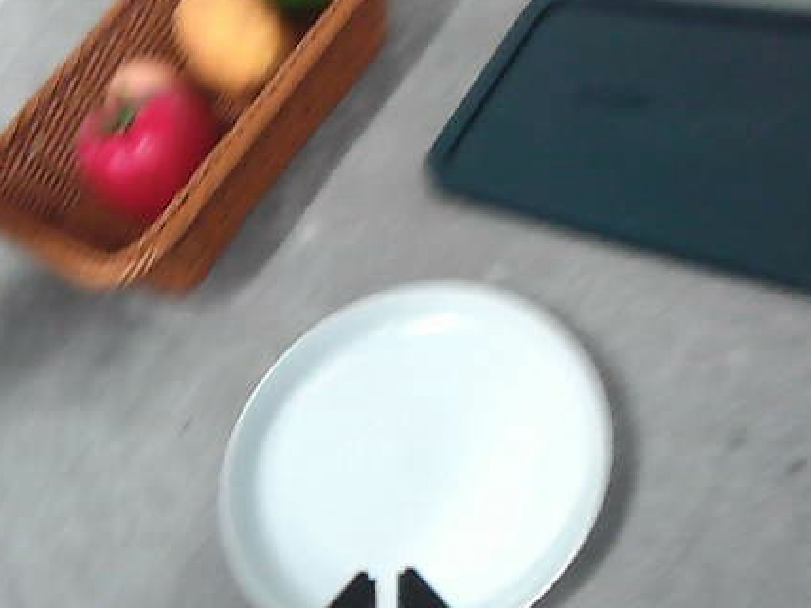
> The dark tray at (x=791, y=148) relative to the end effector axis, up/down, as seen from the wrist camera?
Shift 0.033 meters up to line up.
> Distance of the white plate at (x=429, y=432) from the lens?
Roughly 0.407 meters.
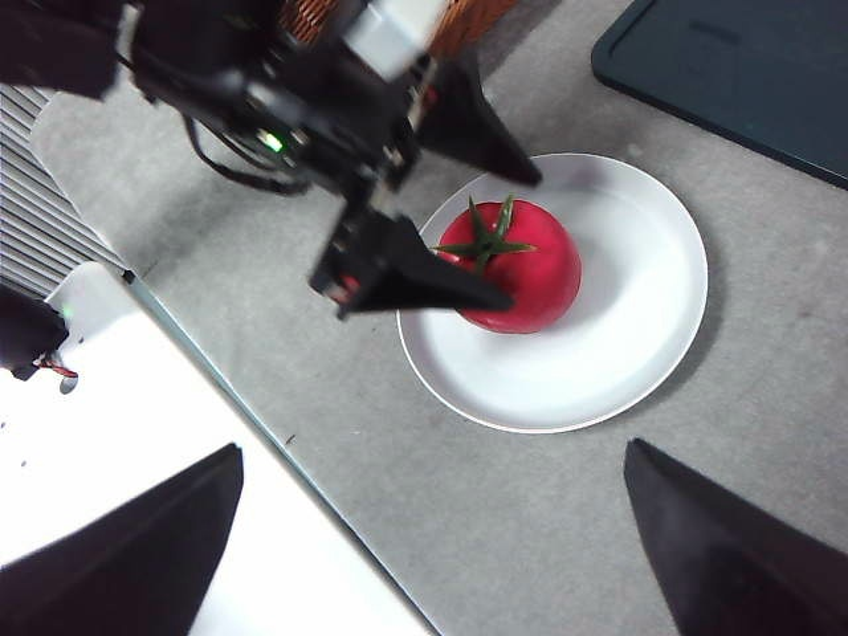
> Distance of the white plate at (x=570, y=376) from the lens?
Roughly 0.348 meters.
